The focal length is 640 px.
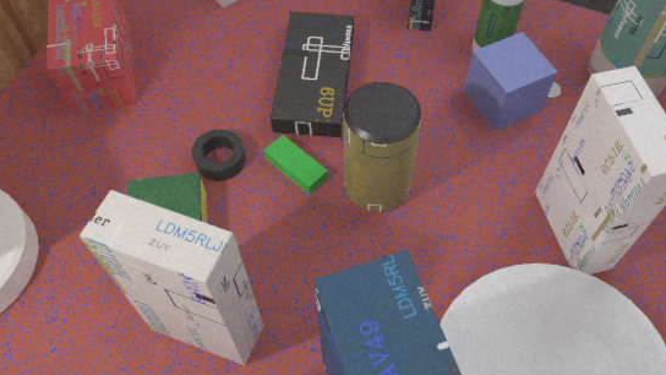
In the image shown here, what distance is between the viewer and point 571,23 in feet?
2.481

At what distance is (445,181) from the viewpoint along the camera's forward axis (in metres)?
0.641

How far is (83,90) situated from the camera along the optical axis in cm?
66.8

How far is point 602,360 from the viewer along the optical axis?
536 millimetres

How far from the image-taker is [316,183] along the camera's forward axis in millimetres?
631

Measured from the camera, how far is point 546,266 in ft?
1.872

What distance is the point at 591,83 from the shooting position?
486mm
